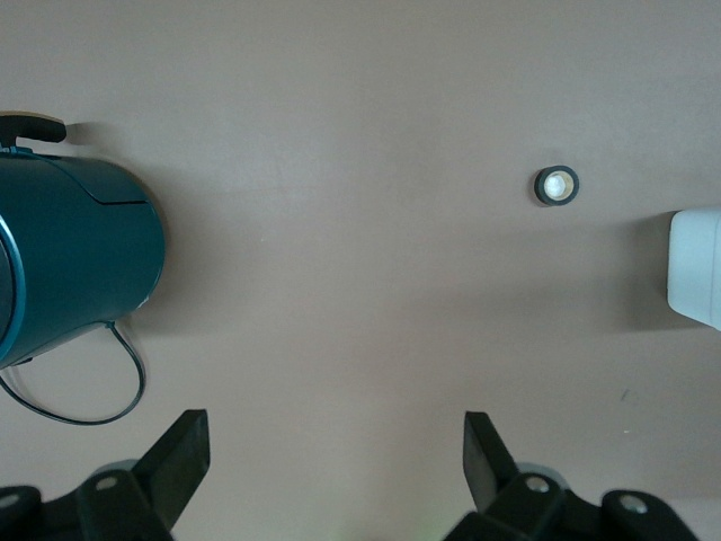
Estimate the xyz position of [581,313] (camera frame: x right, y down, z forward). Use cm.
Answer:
(30.7, 5.4, 61.3)

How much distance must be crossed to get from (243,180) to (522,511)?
0.575 metres

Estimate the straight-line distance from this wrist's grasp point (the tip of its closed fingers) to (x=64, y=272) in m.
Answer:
0.382

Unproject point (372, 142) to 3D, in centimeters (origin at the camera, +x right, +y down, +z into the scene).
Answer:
(1.1, -17.8, 58.6)

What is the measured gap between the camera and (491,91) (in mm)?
569

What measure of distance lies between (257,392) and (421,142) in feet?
1.419

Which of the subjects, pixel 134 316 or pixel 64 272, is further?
pixel 134 316

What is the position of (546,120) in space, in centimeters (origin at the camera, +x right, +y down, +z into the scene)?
(24.1, -20.5, 57.2)

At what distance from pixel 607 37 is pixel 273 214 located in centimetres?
49.2

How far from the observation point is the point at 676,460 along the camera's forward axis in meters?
0.646

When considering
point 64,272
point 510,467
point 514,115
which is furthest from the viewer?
point 514,115

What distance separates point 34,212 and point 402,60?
0.450 m

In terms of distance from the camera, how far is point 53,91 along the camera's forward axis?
0.593 metres

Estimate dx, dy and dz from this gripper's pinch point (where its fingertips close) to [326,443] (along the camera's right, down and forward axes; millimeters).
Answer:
(-47, 194, 500)

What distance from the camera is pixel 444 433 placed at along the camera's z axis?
65.3 centimetres

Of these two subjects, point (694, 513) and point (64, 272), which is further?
point (694, 513)

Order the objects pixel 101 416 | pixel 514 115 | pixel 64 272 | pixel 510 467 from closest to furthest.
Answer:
pixel 510 467 < pixel 64 272 < pixel 514 115 < pixel 101 416

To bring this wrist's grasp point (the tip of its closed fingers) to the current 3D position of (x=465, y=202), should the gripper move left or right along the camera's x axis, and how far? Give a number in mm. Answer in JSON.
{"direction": "right", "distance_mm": 149}

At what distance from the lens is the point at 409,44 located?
22.16 inches

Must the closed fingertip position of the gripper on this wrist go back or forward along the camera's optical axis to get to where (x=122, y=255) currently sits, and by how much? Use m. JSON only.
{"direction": "forward", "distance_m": 0.348}

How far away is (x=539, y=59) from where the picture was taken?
56.0 cm

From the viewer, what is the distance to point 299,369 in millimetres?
646

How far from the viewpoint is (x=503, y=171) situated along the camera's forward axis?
1.919 ft

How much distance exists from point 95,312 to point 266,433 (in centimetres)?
30.7

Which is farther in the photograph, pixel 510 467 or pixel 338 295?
pixel 338 295

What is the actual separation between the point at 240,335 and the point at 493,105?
476 millimetres

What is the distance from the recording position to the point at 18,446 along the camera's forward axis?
27.38 inches
